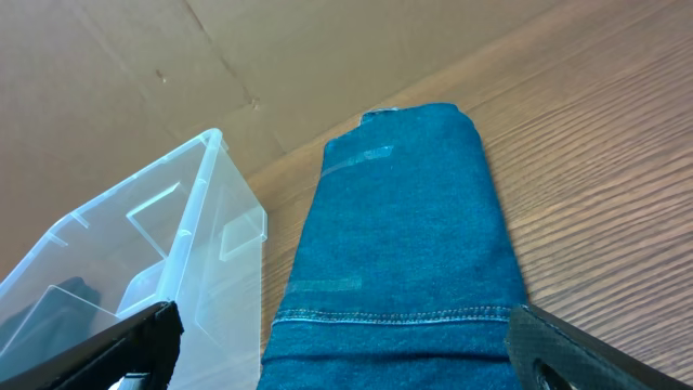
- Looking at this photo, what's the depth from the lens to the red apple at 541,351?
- This image doesn't seem to have a red apple in it.
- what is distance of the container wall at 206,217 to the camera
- Roughly 315 mm.
